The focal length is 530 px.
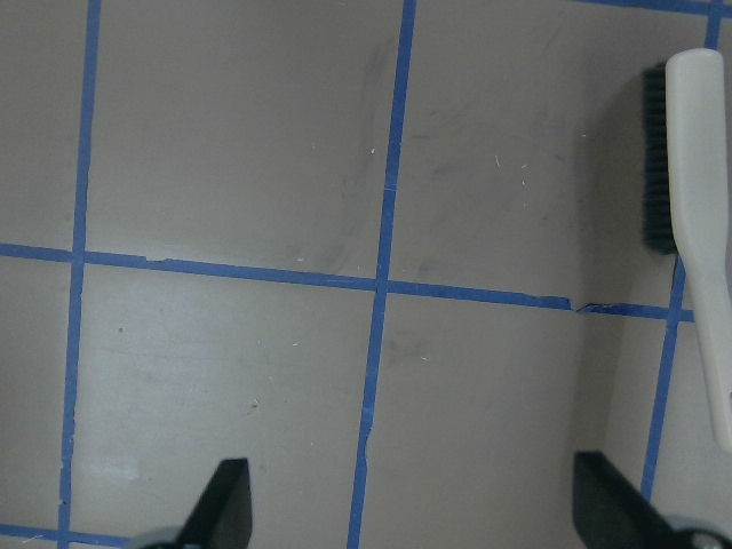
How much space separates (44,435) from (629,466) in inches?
19.20

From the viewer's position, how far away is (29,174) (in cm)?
41.8

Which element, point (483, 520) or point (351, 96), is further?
point (483, 520)

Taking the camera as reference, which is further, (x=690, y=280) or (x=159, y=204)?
(x=159, y=204)

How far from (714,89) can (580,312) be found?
183 millimetres

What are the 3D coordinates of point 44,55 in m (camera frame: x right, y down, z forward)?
(-0.251, -0.171, 0.409)

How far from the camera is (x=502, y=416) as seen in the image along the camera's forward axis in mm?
437

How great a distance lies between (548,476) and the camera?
442 mm

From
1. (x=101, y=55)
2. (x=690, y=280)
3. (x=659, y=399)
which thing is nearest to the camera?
(x=690, y=280)

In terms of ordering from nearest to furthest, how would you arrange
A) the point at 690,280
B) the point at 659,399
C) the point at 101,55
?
the point at 690,280 < the point at 101,55 < the point at 659,399

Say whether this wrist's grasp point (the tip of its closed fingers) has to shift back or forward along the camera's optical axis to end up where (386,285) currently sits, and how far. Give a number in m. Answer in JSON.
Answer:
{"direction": "forward", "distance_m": 0.266}

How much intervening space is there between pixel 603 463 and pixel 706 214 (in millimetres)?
304

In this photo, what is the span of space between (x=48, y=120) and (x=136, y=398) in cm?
23.2

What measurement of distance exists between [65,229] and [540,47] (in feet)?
1.309

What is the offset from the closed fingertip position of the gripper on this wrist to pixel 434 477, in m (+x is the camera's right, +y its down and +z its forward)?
(0.043, 0.110, 0.282)

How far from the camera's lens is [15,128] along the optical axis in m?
0.414

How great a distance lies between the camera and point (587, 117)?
1.357 ft

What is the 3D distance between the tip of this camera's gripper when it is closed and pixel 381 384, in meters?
0.276

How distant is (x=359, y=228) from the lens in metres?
0.422

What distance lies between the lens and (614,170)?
1.370ft

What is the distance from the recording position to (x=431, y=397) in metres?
0.436

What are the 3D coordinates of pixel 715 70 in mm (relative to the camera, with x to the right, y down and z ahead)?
(238, -141, 360)

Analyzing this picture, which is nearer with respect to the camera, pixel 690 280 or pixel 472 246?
pixel 690 280

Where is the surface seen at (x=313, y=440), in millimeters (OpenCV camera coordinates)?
(-44, 136, 439)

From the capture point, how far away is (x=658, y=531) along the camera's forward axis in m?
0.109

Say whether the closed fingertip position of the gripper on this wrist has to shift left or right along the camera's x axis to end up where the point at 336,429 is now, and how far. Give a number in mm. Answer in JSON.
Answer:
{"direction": "left", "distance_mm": 37}

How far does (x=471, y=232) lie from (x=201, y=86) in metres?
0.240
